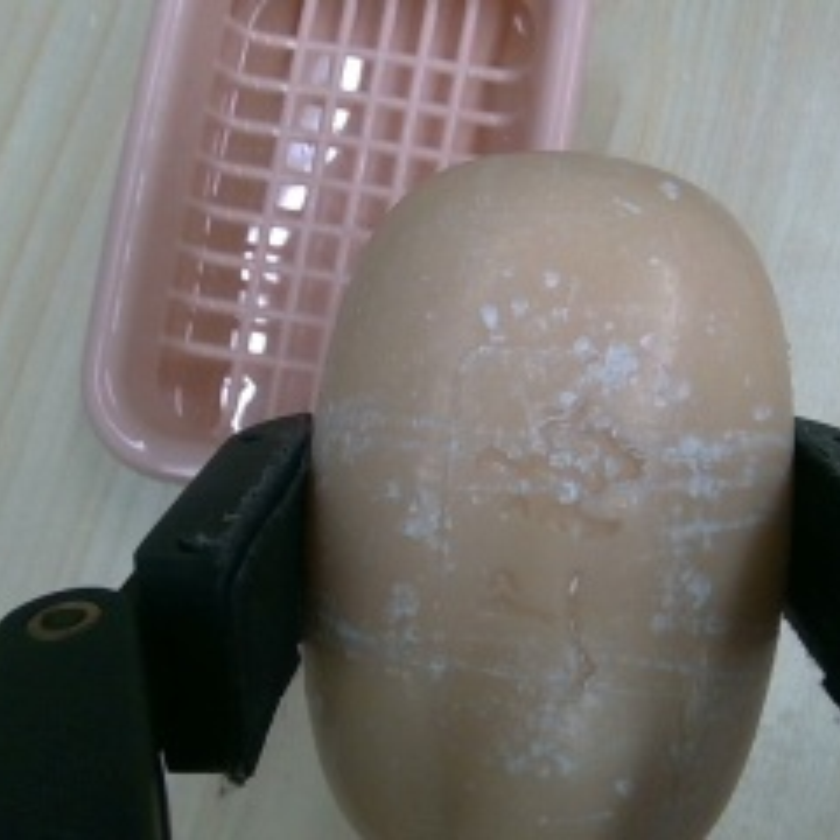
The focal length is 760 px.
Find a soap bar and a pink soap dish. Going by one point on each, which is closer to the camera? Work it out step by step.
Soap bar: pixel (551, 428), depth ≈ 7.4 cm
Pink soap dish: pixel (309, 99), depth ≈ 16.9 cm
Depths: 7.4 < 16.9
Closer to the camera: soap bar
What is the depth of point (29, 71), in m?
0.182
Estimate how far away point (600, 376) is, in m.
0.074
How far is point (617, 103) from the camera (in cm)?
17.6
